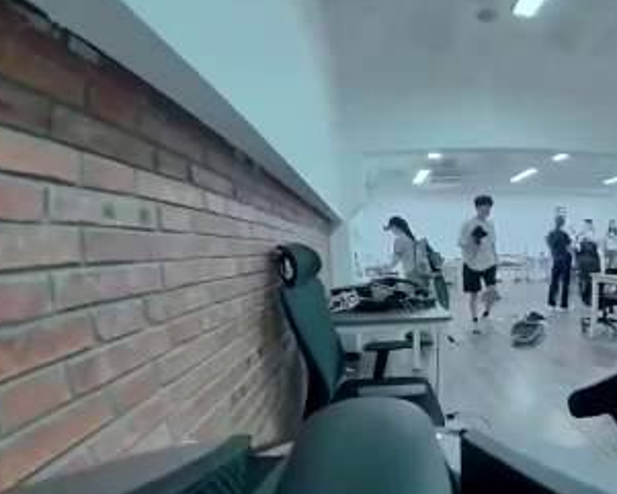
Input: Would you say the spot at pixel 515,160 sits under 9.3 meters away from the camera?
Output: Yes
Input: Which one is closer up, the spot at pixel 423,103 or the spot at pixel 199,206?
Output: The spot at pixel 199,206
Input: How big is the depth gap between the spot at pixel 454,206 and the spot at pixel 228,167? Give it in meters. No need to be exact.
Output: 3.7 meters
